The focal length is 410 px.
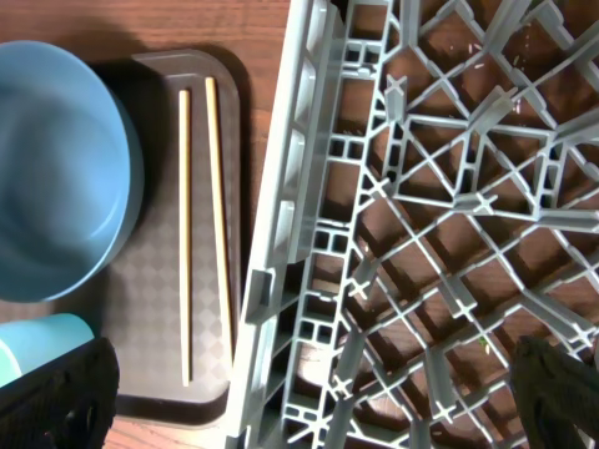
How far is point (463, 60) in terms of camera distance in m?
0.275

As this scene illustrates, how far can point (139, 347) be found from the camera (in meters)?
0.346

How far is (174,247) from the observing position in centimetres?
33.4

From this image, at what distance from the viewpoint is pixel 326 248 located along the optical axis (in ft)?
0.957

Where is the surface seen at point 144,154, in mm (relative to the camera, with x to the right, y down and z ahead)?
(-129, -59, 338)

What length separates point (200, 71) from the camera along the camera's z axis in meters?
0.320

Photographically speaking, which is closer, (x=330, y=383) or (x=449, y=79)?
(x=449, y=79)

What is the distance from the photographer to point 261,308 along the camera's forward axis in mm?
229

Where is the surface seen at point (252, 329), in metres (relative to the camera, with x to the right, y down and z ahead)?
(-0.025, 0.057, 0.218)

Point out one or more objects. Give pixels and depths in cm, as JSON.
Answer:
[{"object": "chopsticks", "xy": [185, 215], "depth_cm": 32.7}]

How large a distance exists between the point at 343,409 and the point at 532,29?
0.286 metres

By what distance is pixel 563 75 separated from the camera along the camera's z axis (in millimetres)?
260

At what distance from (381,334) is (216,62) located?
24.1cm

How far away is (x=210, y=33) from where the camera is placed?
0.324m

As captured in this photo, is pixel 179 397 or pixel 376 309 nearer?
pixel 376 309

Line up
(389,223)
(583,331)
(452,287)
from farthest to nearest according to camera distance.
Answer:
(389,223) → (452,287) → (583,331)

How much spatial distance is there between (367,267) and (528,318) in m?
0.124

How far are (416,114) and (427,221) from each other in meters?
0.074
